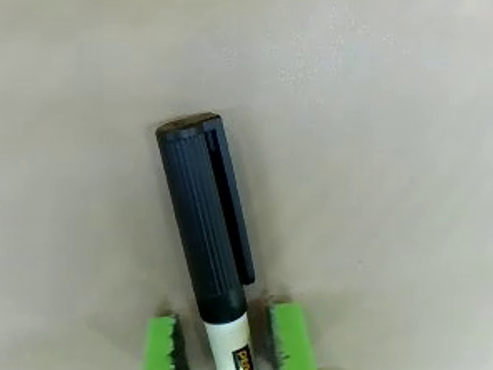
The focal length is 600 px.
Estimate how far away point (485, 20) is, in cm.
13.9
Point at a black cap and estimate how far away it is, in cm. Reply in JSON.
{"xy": [192, 144], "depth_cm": 13.8}
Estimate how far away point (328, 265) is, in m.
0.15
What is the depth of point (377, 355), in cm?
16.1
